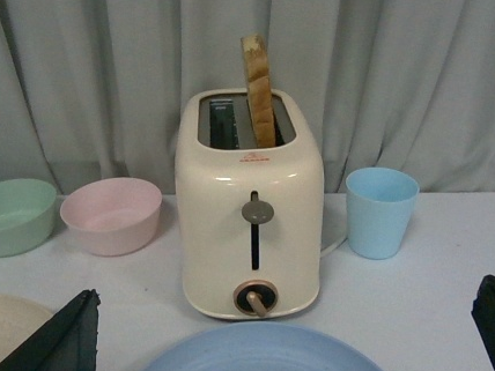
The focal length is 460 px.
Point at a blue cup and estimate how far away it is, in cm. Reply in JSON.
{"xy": [375, 207], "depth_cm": 45.2}
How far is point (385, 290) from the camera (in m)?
0.456
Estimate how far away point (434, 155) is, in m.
0.563
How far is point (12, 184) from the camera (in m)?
0.573
